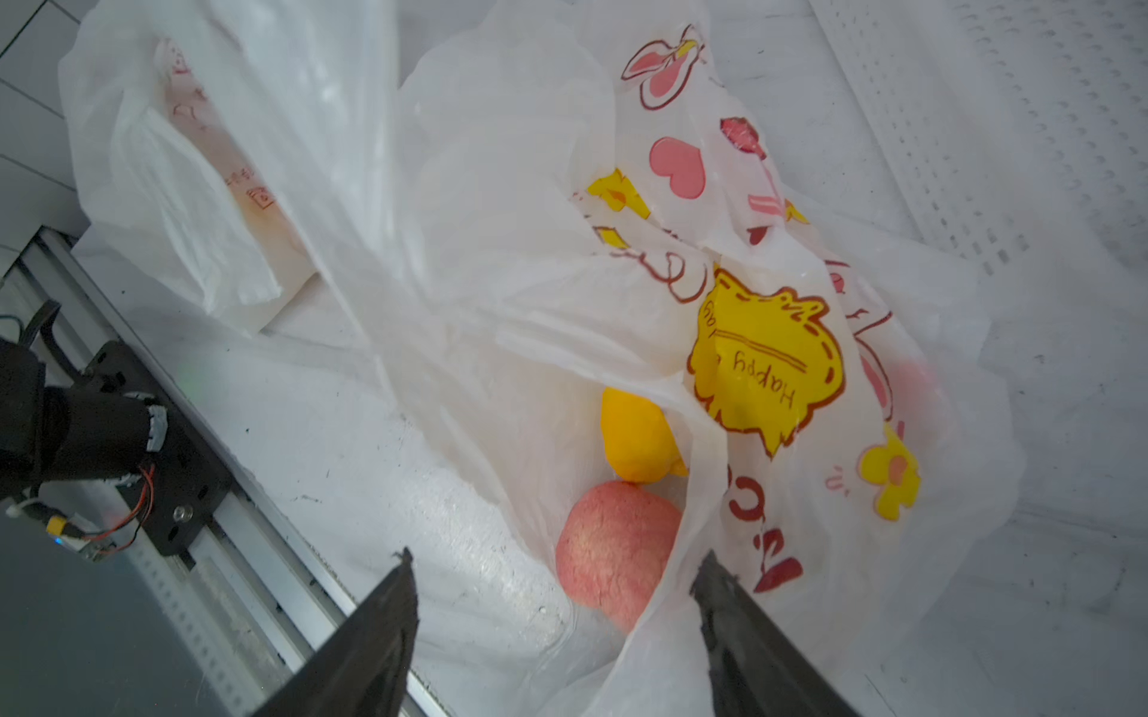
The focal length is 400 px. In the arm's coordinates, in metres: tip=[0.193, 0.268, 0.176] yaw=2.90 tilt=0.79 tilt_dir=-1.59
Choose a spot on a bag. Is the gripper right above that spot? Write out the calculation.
Bag: at (177, 200)
Going straight down, the gripper lands at: (604, 542)
Error right in the picture ≈ -0.248 m
Error up in the picture ≈ 0.173 m
Picture right, in the arm's axes = (cos(yaw), sin(yaw)) = (cos(2.90), sin(2.90)) = (-0.971, 0.239)
Picture up, in the arm's axes = (-sin(yaw), cos(yaw)) = (-0.239, -0.971)
Move = error right × picture right + error up × picture up = -0.248 × (-0.971, 0.239) + 0.173 × (-0.239, -0.971) = (0.199, -0.227) m
Goal = tip + move = (0.193, 0.268) + (0.199, -0.227) = (0.392, 0.041) m
Length of the move = √(0.199² + (-0.227)²) = 0.302 m
Lined up (within 0.02 m)? 0.302 ≥ 0.02, so no
